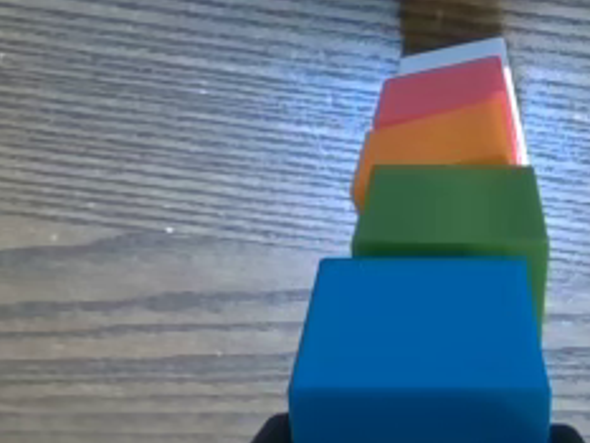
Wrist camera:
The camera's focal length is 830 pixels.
Can you measure the blue cube at (421, 413) to the point at (565, 259)?
A. 3.9 in
B. 5.9 in
B
Can you measure the point at (330, 64) to the point at (211, 143)?
A. 0.4 in
B. 1.5 in
C. 0.7 in
B
Can you measure the point at (479, 398) to the point at (502, 408)? Measure in inches.
0.1 in
Can you measure the point at (143, 193) to the point at (279, 439)?
A. 6.0 in
B. 11.4 in
A
